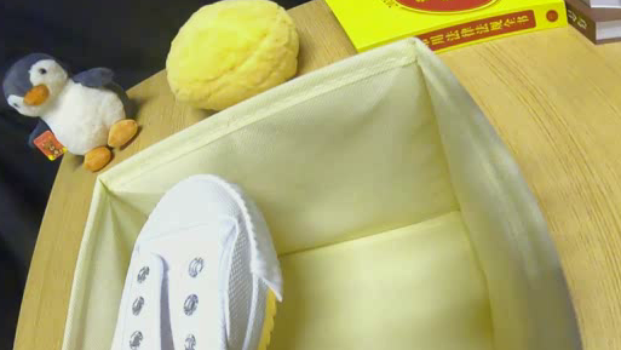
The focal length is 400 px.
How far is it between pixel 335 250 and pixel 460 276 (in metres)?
0.10

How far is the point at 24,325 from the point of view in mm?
417

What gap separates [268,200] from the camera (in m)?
0.25

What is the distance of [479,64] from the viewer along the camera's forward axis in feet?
1.25

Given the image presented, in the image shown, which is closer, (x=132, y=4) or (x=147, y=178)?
(x=147, y=178)

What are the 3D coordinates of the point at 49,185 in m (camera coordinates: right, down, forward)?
(-0.675, 0.007, 0.880)

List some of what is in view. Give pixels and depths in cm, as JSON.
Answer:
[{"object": "yellow book", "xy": [441, 1], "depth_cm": 40.9}, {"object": "round yellow textured ball", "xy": [233, 52], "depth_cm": 39.7}, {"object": "small plush penguin", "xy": [65, 112], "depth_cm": 48.8}]

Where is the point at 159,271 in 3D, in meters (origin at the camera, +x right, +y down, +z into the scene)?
(-0.065, 0.048, 0.159)

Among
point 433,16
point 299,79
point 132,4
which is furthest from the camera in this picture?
point 132,4

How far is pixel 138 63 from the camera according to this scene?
0.78 m

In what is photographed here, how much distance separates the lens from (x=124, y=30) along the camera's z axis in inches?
27.51

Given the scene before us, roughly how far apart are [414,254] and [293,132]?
144mm

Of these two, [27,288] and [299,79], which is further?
[27,288]

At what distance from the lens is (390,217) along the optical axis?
0.28 m

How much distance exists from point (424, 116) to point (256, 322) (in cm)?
14.4

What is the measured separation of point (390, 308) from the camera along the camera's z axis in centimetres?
26.3

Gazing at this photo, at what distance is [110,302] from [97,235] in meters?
0.05

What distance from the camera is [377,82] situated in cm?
18.7
